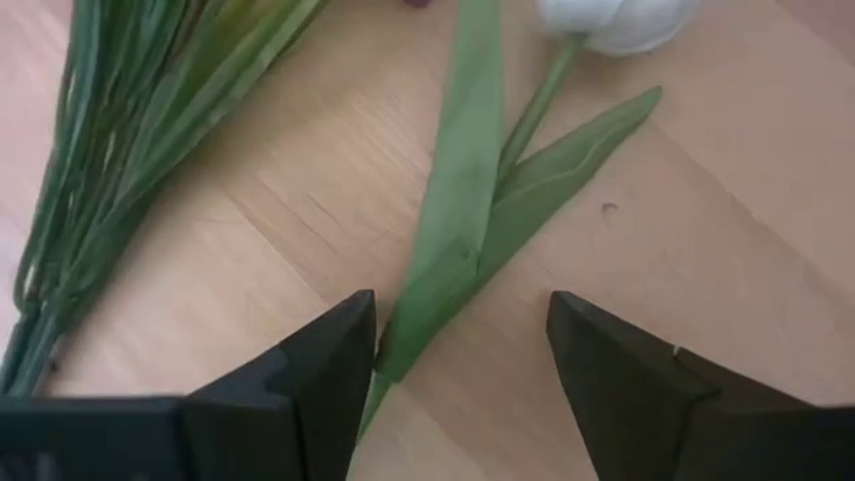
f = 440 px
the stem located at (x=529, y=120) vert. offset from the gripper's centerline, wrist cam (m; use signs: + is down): -0.045
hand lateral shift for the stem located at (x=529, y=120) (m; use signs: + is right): 0.015
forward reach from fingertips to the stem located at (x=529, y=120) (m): 0.014
